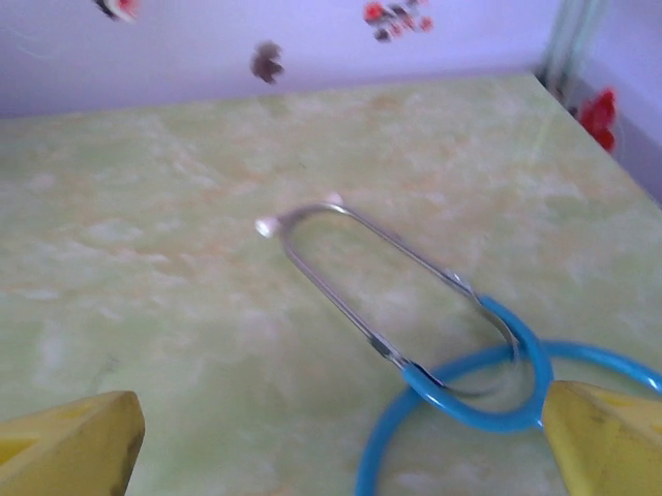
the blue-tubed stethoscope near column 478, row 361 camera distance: 201 millimetres
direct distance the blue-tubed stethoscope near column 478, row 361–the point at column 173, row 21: 395 millimetres
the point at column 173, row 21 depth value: 378 millimetres
